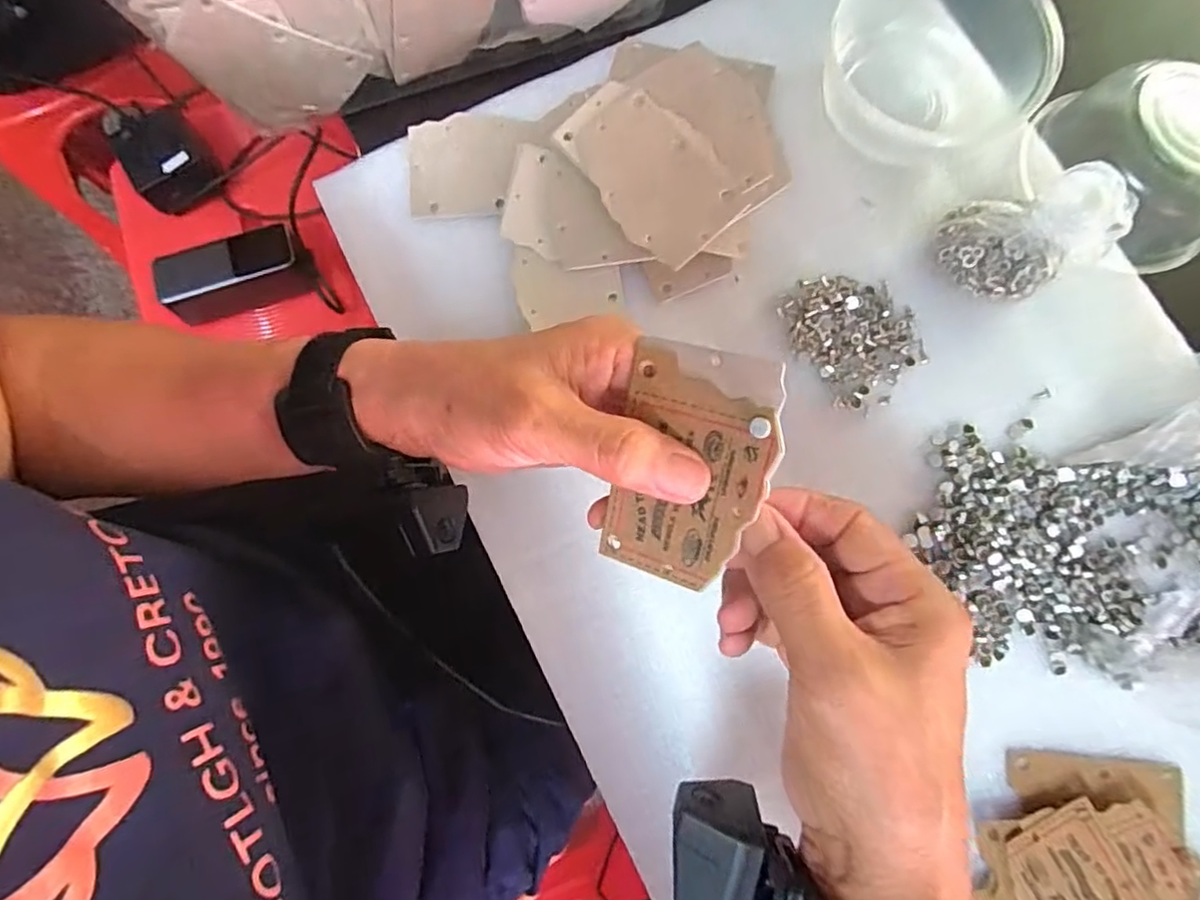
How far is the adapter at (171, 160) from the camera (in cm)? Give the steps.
Edges: (133, 109), (194, 209)
Physical size ≈ 11.8 cm
Apparent size = √((194 − 133)² + (209 − 109)²) = 117 px
Focal length ≈ 620 px
Distance = focal length × physical size / apparent size = 620 × 11.8 / 117 = 62.5 cm
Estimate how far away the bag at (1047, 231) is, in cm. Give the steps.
Edges: (940, 268), (1138, 200)
Physical size ≈ 10.4 cm
Apparent size = √((1138 − 940)² + (268 − 200)²) = 209 px
Distance = focal length × physical size / apparent size = 620 × 10.4 / 209 = 30.9 cm
